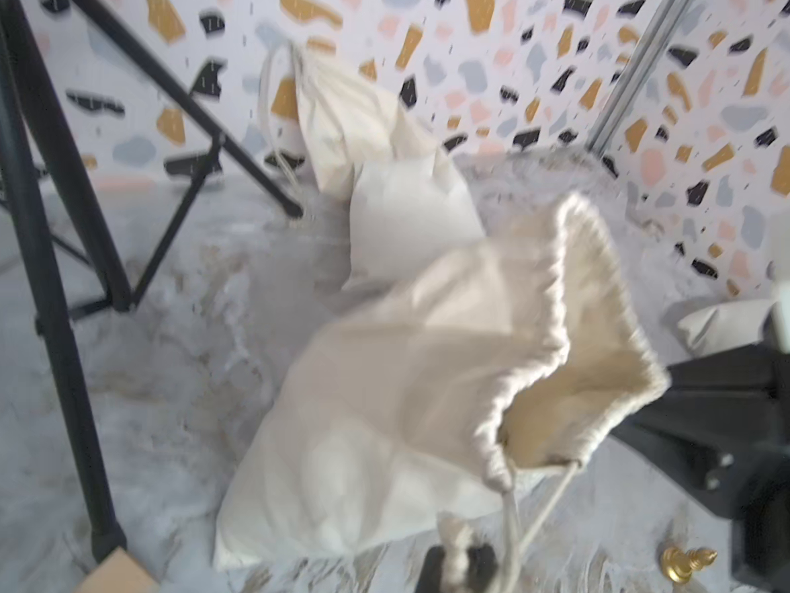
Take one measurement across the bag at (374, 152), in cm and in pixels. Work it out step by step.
True span: about 14.4 cm
Edge pixels: (312, 171), (433, 136)
Apparent span = sqrt((433 - 312)^2 + (171 - 136)^2) = 126 px
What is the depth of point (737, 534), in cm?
19.2
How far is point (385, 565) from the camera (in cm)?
35.1
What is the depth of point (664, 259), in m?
0.689
